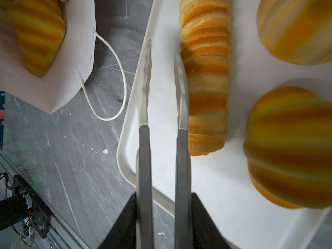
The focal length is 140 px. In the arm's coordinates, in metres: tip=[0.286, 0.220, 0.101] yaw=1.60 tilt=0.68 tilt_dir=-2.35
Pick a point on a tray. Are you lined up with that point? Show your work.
Tray: pixel (213, 172)
Where the gripper would land if it went straight down: (161, 199)
Offset right in the picture ≈ 0.020 m
Offset up in the picture ≈ -0.006 m (as if seen from straight overhead; perspective puts the point's pixel above the landing spot)
Picture right, in the arm's axes = (cos(yaw), sin(yaw)) = (cos(1.60), sin(1.60)) = (-0.029, 1.000)
Picture up, in the arm's axes = (-sin(yaw), cos(yaw)) = (-1.000, -0.029)
Move = offset right × picture right + offset up × picture up = 0.020 × (-0.029, 1.000) + (-0.006) × (-1.000, -0.029) = (0.005, 0.020) m
New position = tip + move = (0.286, 0.220) + (0.005, 0.020) = (0.291, 0.240) m
Distance to move = √(0.005² + 0.020²) = 0.021 m
Lined up (within 0.02 m)? 0.021 ≥ 0.02, so no
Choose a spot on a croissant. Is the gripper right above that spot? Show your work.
Croissant: pixel (38, 36)
Where the gripper would land if it went straight down: (161, 199)
Offset right in the picture ≈ -0.236 m
Offset up in the picture ≈ 0.177 m
Picture right, in the arm's axes = (cos(yaw), sin(yaw)) = (cos(1.60), sin(1.60)) = (-0.029, 1.000)
Picture up, in the arm's axes = (-sin(yaw), cos(yaw)) = (-1.000, -0.029)
Move = offset right × picture right + offset up × picture up = -0.236 × (-0.029, 1.000) + 0.177 × (-1.000, -0.029) = (-0.170, -0.241) m
New position = tip + move = (0.286, 0.220) + (-0.170, -0.241) = (0.116, -0.021) m
Distance to move = √((-0.170)² + (-0.241)²) = 0.295 m
Lined up (within 0.02 m)? 0.295 ≥ 0.02, so no
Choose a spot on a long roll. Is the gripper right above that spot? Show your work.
Long roll: pixel (206, 86)
Where the gripper would land if it went straight down: (161, 199)
Offset right in the picture ≈ 0.020 m
Offset up in the picture ≈ 0.078 m
Picture right, in the arm's axes = (cos(yaw), sin(yaw)) = (cos(1.60), sin(1.60)) = (-0.029, 1.000)
Picture up, in the arm's axes = (-sin(yaw), cos(yaw)) = (-1.000, -0.029)
Move = offset right × picture right + offset up × picture up = 0.020 × (-0.029, 1.000) + 0.078 × (-1.000, -0.029) = (-0.079, 0.018) m
New position = tip + move = (0.286, 0.220) + (-0.079, 0.018) = (0.207, 0.238) m
Distance to move = √((-0.079)² + 0.018²) = 0.081 m
Lined up (within 0.02 m)? 0.081 ≥ 0.02, so no
